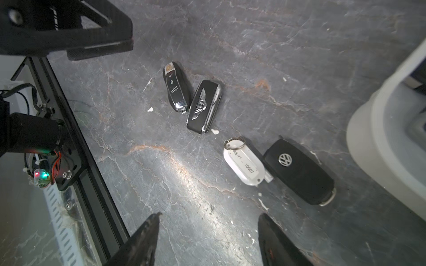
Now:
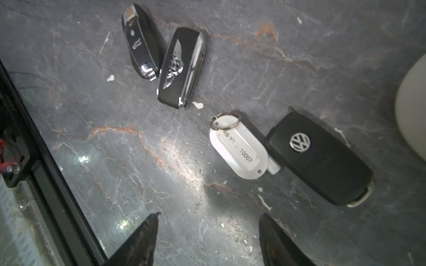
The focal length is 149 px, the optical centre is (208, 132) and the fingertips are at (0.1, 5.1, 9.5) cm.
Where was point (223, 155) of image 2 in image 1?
[233, 168]
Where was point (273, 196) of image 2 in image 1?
[269, 199]
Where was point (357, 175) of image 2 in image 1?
[324, 183]
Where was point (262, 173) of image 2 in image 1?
[261, 181]
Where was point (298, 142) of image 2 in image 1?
[284, 159]
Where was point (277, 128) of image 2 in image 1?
[270, 149]
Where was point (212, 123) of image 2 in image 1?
[225, 144]
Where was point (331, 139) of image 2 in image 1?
[305, 159]
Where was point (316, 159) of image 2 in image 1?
[296, 171]
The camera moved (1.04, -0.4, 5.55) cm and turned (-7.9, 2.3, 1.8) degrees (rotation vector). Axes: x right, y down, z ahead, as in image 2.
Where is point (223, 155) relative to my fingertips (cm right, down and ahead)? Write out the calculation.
In image 1: (233, 168)
Lens distortion: small
Without the rotation = (233, 168) rotated by (7.9, -2.3, -1.8) degrees = (227, 146)
Shift in y = 146 - 155 = -9 px, too small to triangulate
Estimated depth ≈ 12.1 cm
Right of the camera = (x - centre x) * depth / focal length = (223 - 208) * 12.1 / 149 = 1.2 cm
Down from the camera = (y - centre y) * depth / focal length = (155 - 132) * 12.1 / 149 = 1.9 cm
Offset = (right, down, depth) - fingertips = (1.2, 1.9, 12.1) - (0.1, 5.1, 9.5) = (1.1, -3.2, 2.6) cm
Would the fingertips close on that exact spot? no
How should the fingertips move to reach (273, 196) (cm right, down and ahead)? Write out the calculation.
In image 1: (269, 199)
Lens distortion: small
Without the rotation = (269, 199) rotated by (7.9, -2.3, -1.8) degrees = (261, 173)
Shift in y = 173 - 196 = -23 px
Pixels from centre = 173 - 132 = 41 px
Depth = (focal length * move down - pixels from centre * move ahead) / shift = (149 * (-0.4) - 41 * 5.55) / (-23) = (-59.6 - 227.55) / (-23) = -287.15 / (-23) = 12.5 cm
Right of the camera ≈ 5.5 cm
Down from the camera ≈ 5.0 cm
Offset = (right, down, depth) - fingertips = (5.5, 5.0, 12.5) - (0.1, 5.1, 9.5) = (5.4, -0.1, 3.0) cm
Would the fingertips close on that exact spot? no
